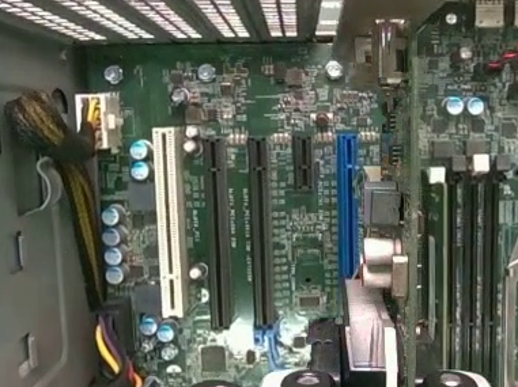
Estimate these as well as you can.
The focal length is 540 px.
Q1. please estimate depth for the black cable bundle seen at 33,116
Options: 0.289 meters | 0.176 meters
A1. 0.176 meters

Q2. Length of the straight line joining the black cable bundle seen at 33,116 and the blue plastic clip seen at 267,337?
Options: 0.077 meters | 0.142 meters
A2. 0.142 meters

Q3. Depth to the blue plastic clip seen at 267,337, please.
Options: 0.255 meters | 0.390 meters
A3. 0.255 meters

